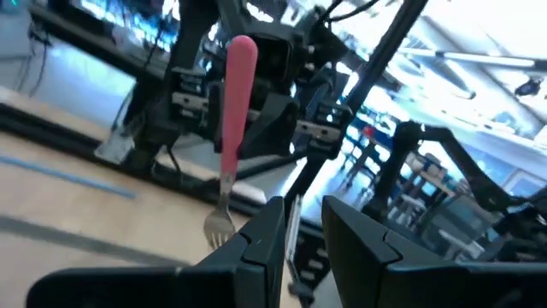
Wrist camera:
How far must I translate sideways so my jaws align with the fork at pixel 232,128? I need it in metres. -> left: 0.040 m
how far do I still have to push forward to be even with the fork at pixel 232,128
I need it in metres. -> 0.092 m
